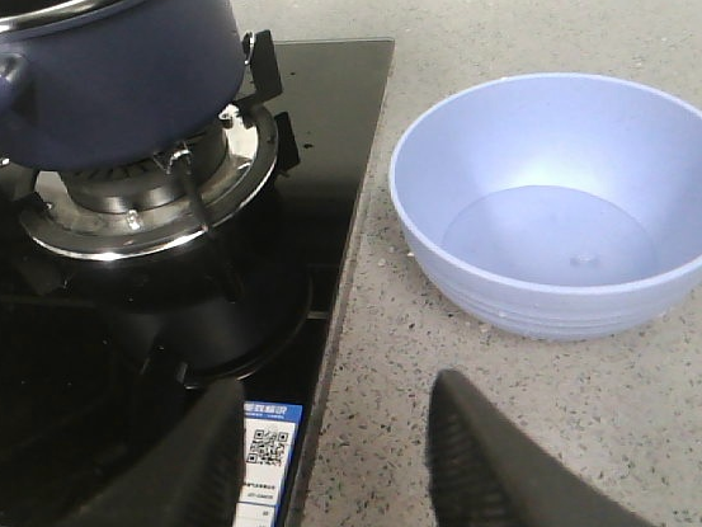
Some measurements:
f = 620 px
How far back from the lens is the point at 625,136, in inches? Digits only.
12.7
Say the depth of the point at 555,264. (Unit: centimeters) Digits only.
32.5
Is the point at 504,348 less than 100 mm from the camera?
Nope.
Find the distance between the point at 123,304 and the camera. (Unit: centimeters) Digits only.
34.5
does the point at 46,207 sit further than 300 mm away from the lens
Yep.
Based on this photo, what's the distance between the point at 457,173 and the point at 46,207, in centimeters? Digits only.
26.3
